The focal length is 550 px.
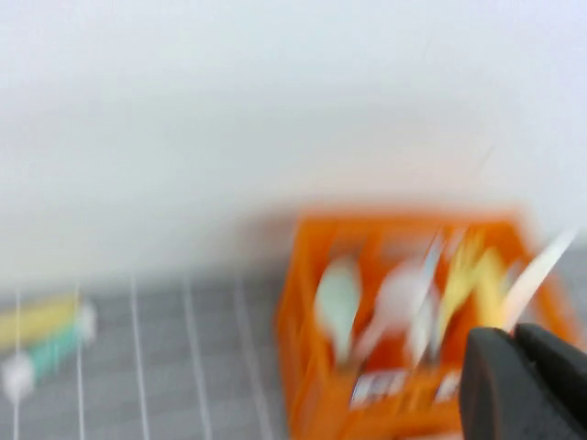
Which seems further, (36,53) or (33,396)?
(33,396)

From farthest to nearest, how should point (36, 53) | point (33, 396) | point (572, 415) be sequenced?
point (33, 396)
point (36, 53)
point (572, 415)

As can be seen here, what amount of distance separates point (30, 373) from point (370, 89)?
36.3cm

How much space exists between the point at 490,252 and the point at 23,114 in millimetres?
400

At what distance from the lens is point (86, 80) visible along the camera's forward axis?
1.197 feet

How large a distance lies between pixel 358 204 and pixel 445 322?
0.471 feet

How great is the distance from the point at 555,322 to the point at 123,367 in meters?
0.367

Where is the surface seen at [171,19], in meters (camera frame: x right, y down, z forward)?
(-0.073, -0.129, 0.344)

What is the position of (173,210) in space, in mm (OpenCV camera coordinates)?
(-101, -16, 480)

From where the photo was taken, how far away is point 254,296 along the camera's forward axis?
558 mm

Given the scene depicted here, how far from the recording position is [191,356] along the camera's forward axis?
0.510 m

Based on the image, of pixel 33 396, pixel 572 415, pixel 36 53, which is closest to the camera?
pixel 572 415

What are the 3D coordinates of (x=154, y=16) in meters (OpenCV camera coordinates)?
(-0.083, -0.129, 0.341)

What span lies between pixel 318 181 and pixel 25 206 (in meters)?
0.241

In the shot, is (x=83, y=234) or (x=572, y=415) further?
(x=83, y=234)

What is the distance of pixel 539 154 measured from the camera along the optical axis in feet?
1.662

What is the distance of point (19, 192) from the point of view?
0.429 meters

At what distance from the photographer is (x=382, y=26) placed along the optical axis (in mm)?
379

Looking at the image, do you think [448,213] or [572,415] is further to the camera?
[448,213]

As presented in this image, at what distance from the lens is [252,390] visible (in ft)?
1.639

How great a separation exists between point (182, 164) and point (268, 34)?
12.9cm

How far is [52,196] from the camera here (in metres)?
0.439

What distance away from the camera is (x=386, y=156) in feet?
1.577
